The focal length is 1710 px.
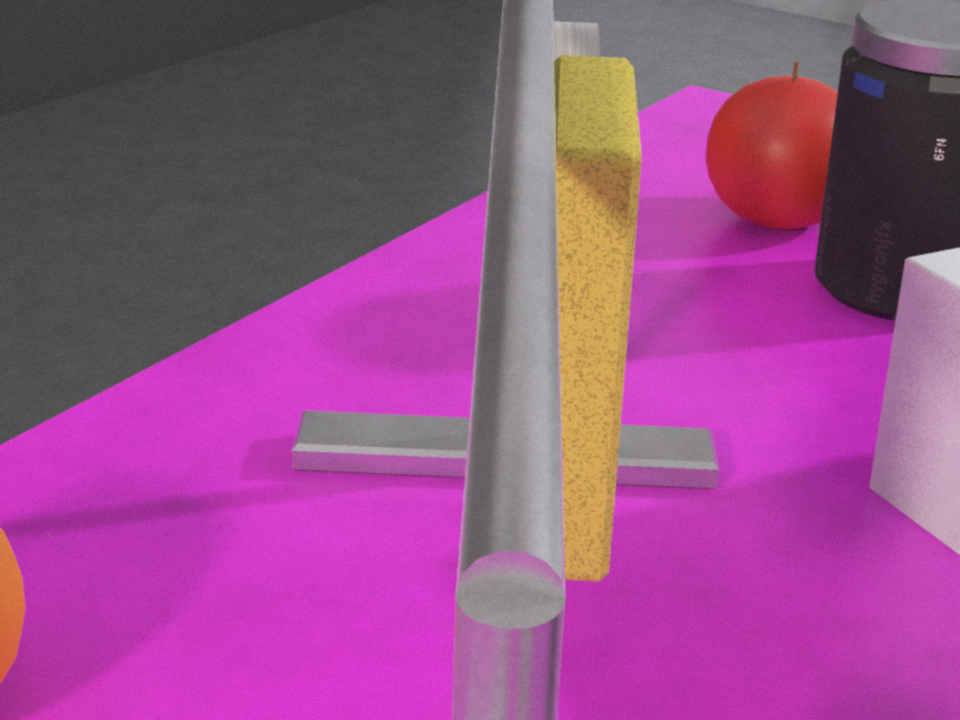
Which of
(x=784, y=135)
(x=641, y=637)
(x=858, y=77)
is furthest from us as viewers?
(x=784, y=135)

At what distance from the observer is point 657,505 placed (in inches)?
24.93

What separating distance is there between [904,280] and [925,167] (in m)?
0.15

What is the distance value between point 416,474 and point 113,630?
0.14 m

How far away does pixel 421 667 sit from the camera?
541 millimetres

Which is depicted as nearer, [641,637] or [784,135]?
[641,637]

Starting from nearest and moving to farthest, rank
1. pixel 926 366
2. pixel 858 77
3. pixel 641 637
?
pixel 641 637 < pixel 926 366 < pixel 858 77

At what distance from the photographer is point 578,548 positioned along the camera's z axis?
38.9 centimetres

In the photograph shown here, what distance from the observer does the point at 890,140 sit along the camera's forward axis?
74.6 centimetres

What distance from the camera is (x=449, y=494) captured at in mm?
635

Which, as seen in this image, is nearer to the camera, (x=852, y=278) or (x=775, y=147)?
(x=852, y=278)

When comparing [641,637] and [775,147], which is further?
[775,147]

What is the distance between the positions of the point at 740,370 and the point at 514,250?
1.617 feet

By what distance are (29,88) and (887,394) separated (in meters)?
3.17

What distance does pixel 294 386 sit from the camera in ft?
2.32

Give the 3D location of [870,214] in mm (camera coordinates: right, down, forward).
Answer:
(175, -65, 765)

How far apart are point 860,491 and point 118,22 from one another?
3278 millimetres

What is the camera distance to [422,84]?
379.5cm

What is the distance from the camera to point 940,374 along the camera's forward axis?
0.60 metres

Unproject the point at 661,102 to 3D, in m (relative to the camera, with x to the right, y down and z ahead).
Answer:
(0.113, -0.160, 1.061)

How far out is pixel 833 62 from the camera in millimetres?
4051

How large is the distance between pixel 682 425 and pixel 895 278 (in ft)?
0.48

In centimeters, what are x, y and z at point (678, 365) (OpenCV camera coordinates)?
(8.6, 0.2, 73.7)
